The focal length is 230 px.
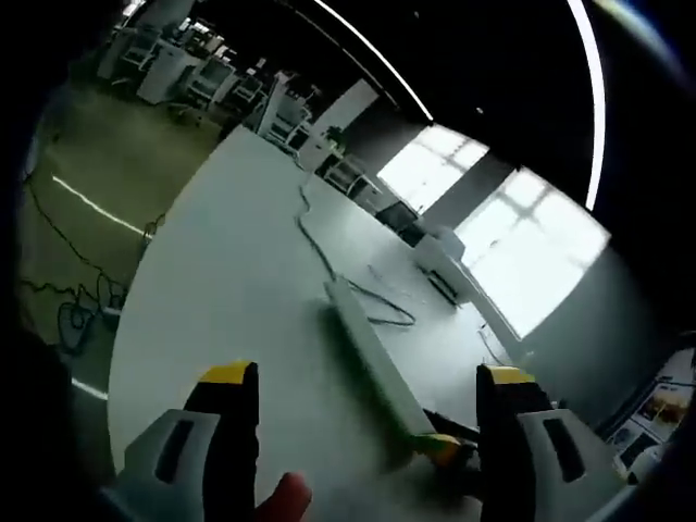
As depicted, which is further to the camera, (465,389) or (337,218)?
(337,218)

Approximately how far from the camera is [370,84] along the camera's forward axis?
14.201ft

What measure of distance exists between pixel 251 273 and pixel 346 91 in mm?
5735

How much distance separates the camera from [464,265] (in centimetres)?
284.3

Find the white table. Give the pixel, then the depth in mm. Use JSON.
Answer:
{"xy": [218, 283], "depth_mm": 194}

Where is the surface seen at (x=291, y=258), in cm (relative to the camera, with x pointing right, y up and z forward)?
(-10.9, 0.4, 33.8)

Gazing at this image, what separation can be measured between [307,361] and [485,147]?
412.0cm

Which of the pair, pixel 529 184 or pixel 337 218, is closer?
pixel 337 218

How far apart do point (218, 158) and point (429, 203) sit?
358.2 cm

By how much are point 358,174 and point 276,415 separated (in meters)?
3.392

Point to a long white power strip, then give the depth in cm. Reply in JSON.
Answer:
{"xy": [372, 353], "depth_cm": 22.5}

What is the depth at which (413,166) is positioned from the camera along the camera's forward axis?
4.073 metres

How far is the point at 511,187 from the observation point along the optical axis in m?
2.669

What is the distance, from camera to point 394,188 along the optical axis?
4.210 meters

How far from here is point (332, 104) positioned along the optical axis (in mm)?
4442

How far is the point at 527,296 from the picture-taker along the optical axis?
216.9 cm

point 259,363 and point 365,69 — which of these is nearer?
point 259,363

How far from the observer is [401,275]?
2.473ft

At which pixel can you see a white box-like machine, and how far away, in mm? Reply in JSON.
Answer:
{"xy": [440, 256], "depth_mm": 1130}

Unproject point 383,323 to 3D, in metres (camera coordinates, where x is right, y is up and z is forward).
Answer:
(0.036, -0.114, 0.406)
